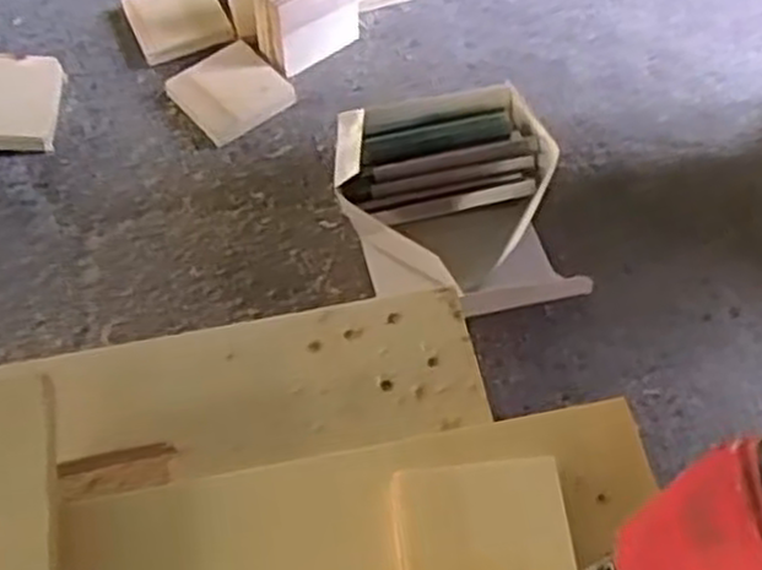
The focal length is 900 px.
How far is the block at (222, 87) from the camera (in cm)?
70.2
